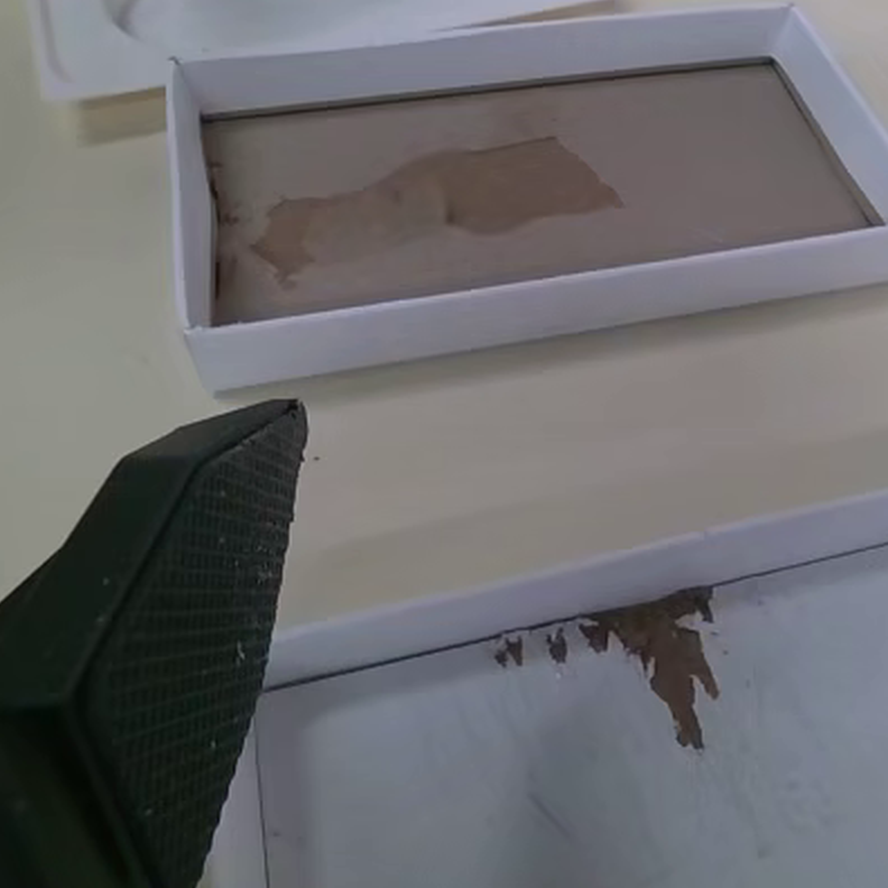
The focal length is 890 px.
Q1. What would the white box at column 326, row 341 measure tip to tip?
[a] 12.2 cm
[b] 19.1 cm
[c] 29.9 cm
A1. [b]

